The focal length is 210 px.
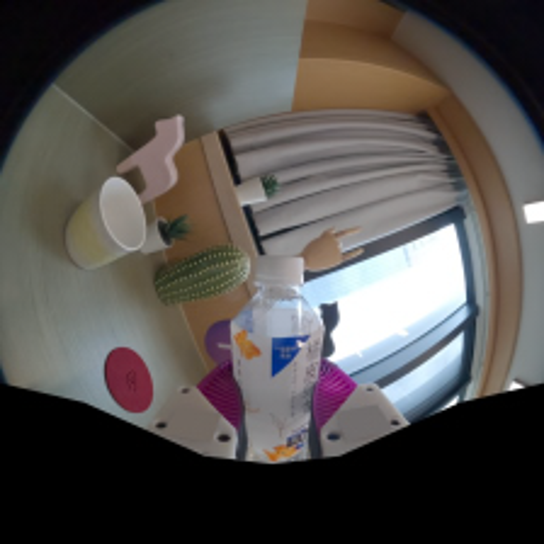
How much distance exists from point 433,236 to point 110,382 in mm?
1550

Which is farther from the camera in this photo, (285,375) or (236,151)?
(236,151)

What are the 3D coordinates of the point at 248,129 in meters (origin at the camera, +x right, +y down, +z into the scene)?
(-0.094, -0.559, 0.701)

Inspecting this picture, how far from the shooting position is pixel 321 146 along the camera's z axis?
66.9 cm

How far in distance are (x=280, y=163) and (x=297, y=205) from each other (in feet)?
0.538

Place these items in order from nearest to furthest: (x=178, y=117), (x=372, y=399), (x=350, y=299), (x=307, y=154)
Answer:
(x=372, y=399)
(x=178, y=117)
(x=307, y=154)
(x=350, y=299)

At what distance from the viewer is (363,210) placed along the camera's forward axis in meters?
0.765

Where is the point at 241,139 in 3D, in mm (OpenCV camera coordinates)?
(-110, -466, 643)

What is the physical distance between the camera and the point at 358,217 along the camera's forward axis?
767 millimetres

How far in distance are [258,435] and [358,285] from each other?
1.057m

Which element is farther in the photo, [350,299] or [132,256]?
[350,299]

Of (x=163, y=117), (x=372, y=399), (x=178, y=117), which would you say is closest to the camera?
(x=372, y=399)

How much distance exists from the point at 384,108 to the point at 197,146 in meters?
1.051

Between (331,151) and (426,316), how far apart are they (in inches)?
46.78

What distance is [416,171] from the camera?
763mm

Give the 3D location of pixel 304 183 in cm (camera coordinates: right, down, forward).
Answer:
(11.4, -31.2, 70.5)

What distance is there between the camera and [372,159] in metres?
0.721

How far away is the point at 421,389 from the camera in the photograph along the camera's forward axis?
1104 mm

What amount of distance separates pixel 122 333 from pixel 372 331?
1210 millimetres

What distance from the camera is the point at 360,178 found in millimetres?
719

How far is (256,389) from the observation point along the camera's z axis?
0.103 m

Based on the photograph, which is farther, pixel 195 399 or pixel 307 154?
pixel 307 154

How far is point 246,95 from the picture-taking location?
330mm
